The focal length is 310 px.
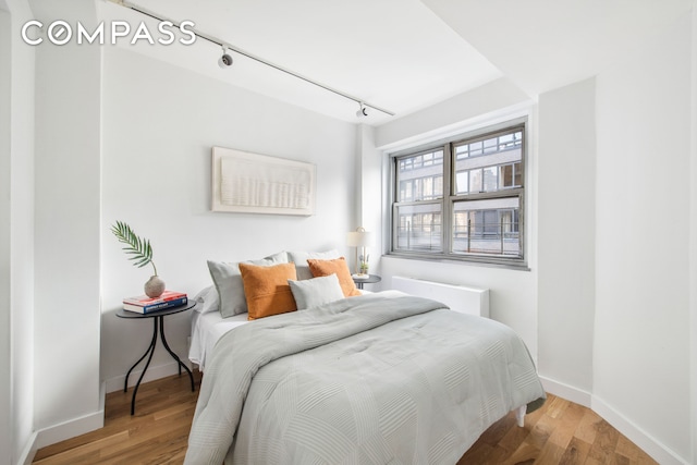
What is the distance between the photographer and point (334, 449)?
1019 millimetres

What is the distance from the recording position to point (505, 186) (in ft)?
10.2

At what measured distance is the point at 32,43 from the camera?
5.57ft

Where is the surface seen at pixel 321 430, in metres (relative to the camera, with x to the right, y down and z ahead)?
(-0.09, 0.69, 1.06)

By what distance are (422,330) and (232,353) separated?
3.51 feet

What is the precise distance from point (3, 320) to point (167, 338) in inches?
52.0

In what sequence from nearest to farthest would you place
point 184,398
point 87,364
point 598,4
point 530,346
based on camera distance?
point 598,4 → point 87,364 → point 184,398 → point 530,346

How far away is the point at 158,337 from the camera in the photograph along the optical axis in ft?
8.48

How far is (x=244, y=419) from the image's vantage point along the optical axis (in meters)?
1.32

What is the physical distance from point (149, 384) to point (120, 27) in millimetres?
2694

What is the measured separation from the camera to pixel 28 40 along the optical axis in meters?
1.67

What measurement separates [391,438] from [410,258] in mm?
2808

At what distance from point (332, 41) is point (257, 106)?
1.18 m

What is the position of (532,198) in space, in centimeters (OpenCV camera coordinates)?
(167, -31, 280)

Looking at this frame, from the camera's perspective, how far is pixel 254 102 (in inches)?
123

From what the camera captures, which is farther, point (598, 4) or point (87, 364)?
point (87, 364)

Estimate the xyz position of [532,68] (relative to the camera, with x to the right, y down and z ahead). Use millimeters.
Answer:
(1250, -1120, 2092)

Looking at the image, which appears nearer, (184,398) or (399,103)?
(184,398)

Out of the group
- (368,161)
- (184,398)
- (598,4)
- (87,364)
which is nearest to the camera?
(598,4)

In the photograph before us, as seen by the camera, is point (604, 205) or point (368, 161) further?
point (368, 161)

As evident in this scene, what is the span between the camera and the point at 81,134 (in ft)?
6.23

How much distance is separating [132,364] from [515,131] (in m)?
3.98

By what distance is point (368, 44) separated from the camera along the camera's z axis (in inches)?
91.4
